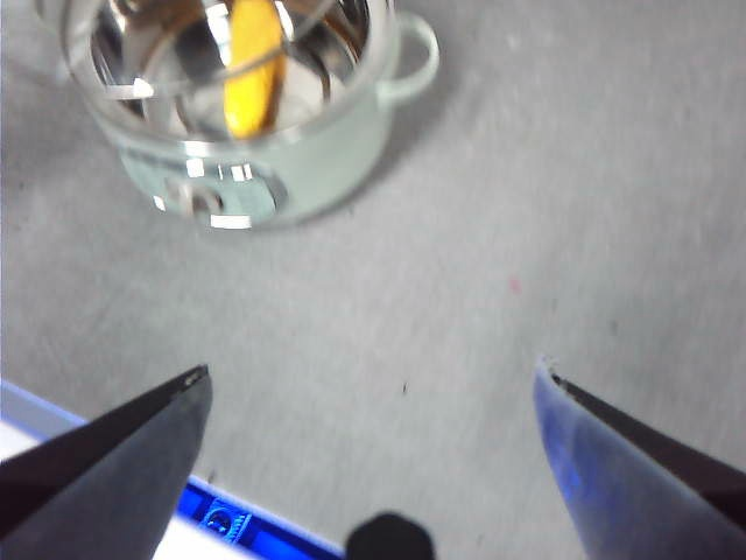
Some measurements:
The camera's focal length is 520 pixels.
Input: Is the corn at (x=248, y=103) less than 800mm from where the fingers end?
A) Yes
B) No
Output: A
